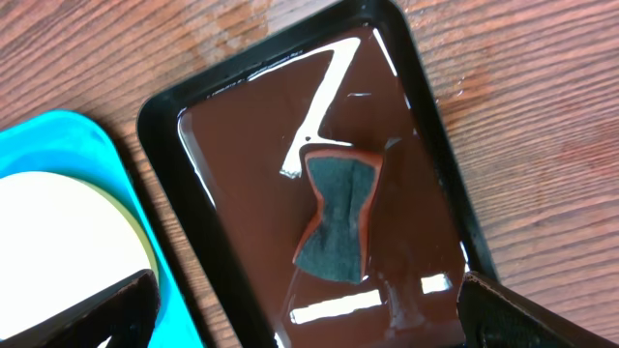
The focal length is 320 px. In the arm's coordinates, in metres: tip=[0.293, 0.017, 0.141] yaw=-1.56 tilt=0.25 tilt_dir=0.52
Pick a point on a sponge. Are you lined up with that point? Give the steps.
Sponge: at (338, 217)
Going straight down, the gripper lands at: (330, 187)
Error right in the image: about 0.007 m
Error up in the image: about -0.021 m
Image right, in the arm's axes = (cos(yaw), sin(yaw)) = (cos(-1.56), sin(-1.56)) = (0.011, -1.000)
Image up, in the arm's axes = (-sin(yaw), cos(yaw)) = (1.000, 0.011)
Move = error right * image right + error up * image up = 0.007 * (0.011, -1.000) + (-0.021) * (1.000, 0.011) = (-0.021, -0.007) m
Goal = tip + move = (0.293, 0.017) + (-0.021, -0.007) = (0.272, 0.010) m
Distance to move = sqrt((-0.021)^2 + (-0.007)^2) = 0.022 m
Lined up (within 0.02 m)? 0.022 >= 0.02, so no
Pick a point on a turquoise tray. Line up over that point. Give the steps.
Turquoise tray: at (106, 164)
Going straight down, the gripper lands at: (330, 187)
Error right in the image: about -0.192 m
Error up in the image: about 0.005 m
Image right, in the arm's axes = (cos(yaw), sin(yaw)) = (cos(-1.56), sin(-1.56)) = (0.011, -1.000)
Image up, in the arm's axes = (-sin(yaw), cos(yaw)) = (1.000, 0.011)
Move = error right * image right + error up * image up = -0.192 * (0.011, -1.000) + 0.005 * (1.000, 0.011) = (0.003, 0.192) m
Goal = tip + move = (0.293, 0.017) + (0.003, 0.192) = (0.296, 0.209) m
Distance to move = sqrt(0.003^2 + 0.192^2) = 0.192 m
Lined up before moving (within 0.02 m)? 0.192 >= 0.02, so no
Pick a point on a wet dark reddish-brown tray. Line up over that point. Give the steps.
Wet dark reddish-brown tray: at (242, 127)
Going straight down, the gripper lands at: (330, 187)
Error right in the image: about -0.070 m
Error up in the image: about 0.039 m
Image right, in the arm's axes = (cos(yaw), sin(yaw)) = (cos(-1.56), sin(-1.56)) = (0.011, -1.000)
Image up, in the arm's axes = (-sin(yaw), cos(yaw)) = (1.000, 0.011)
Move = error right * image right + error up * image up = -0.070 * (0.011, -1.000) + 0.039 * (1.000, 0.011) = (0.038, 0.070) m
Goal = tip + move = (0.293, 0.017) + (0.038, 0.070) = (0.331, 0.087) m
Distance to move = sqrt(0.038^2 + 0.070^2) = 0.080 m
Lined up before moving (within 0.02 m)? 0.080 >= 0.02, so no
